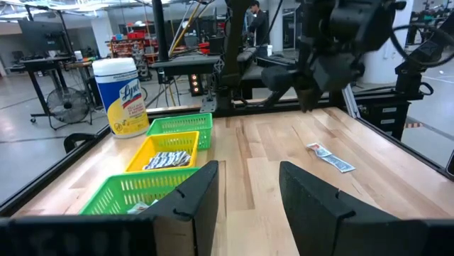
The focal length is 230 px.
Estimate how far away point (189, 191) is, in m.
0.073
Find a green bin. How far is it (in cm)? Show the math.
Pixel: (197, 121)
Edges: (147, 131), (211, 131)
Apparent size = 211 - 147 = 64 px
Real size ≈ 16.7 cm
Distance from the camera = focal length · real size / apparent size = 230 · 16.7 / 64 = 60.0 cm
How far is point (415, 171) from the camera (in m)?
0.435
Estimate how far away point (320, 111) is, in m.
0.783
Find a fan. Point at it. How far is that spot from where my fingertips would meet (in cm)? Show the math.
Where the fingertips would meet: pixel (250, 170), depth ≈ 11.0 cm
Fan: pixel (68, 106), depth ≈ 334.7 cm
Forward = object depth - fingertip depth = 334.7 - 11.0 = 323.7 cm
Right of the fingertips ≈ -237.3 cm
Down from the fingertips ≈ -37.3 cm
Total distance = √(forward² + right² + down²) = √(323.7² + (-237.3)² + (-37.3)²) = 403.1 cm
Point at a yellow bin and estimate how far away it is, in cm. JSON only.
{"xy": [181, 141], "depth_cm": 56.2}
